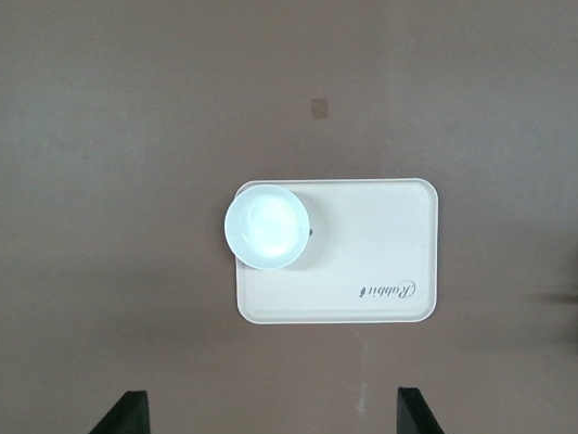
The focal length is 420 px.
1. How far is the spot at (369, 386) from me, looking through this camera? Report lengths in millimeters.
651 mm
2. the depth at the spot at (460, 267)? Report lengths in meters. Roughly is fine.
0.64 m
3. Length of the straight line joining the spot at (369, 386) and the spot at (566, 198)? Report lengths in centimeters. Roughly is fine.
42 cm
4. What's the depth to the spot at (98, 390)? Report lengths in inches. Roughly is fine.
26 in
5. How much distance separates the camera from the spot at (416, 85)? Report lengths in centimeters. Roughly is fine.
62 cm
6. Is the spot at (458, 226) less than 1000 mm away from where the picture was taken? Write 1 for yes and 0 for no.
1
